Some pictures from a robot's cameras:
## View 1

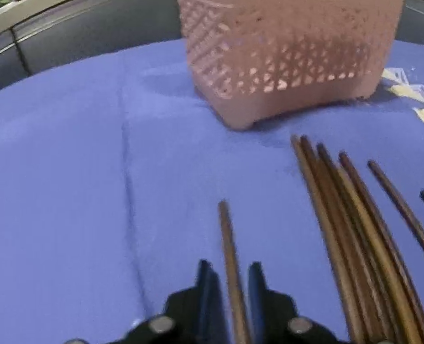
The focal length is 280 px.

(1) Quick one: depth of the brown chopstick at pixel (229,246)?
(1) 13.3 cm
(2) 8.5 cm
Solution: 1
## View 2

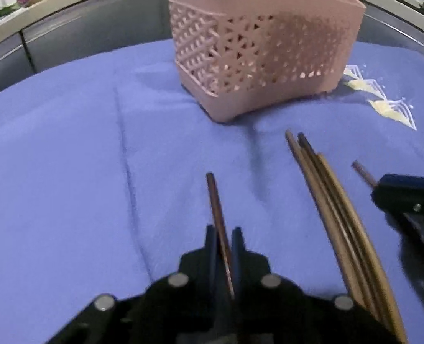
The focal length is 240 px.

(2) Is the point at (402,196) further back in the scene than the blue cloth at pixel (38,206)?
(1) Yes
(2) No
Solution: 2
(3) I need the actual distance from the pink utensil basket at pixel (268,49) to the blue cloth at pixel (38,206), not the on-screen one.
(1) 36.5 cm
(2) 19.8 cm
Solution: 2
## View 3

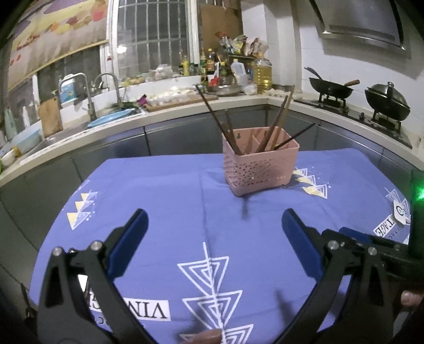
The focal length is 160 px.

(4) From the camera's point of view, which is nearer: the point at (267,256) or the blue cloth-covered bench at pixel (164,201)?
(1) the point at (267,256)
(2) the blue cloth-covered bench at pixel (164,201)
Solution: 1
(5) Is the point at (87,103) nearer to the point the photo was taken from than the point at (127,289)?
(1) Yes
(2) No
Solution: 2
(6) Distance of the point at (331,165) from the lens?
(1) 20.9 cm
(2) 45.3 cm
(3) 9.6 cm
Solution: 2
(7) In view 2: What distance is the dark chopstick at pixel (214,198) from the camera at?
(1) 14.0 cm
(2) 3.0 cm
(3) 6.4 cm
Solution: 1
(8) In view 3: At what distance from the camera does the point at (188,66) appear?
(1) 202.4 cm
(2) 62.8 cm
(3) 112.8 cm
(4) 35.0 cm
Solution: 3
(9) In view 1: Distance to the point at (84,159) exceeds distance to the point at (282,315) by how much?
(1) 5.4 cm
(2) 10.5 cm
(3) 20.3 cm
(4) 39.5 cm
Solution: 2
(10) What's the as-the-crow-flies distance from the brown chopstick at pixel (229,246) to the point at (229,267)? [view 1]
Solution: 1.1 cm
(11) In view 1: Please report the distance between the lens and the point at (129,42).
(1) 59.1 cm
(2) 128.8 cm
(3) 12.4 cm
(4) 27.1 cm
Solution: 1
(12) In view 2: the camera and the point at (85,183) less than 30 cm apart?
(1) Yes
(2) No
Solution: 1
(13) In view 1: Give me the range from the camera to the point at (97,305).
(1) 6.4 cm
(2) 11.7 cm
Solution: 2
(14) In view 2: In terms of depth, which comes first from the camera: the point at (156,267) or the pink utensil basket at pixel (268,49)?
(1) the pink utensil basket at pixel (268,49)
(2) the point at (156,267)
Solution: 2
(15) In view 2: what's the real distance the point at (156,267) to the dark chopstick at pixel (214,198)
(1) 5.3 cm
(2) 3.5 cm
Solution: 1
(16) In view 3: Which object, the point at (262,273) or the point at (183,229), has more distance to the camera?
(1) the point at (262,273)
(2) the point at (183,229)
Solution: 2
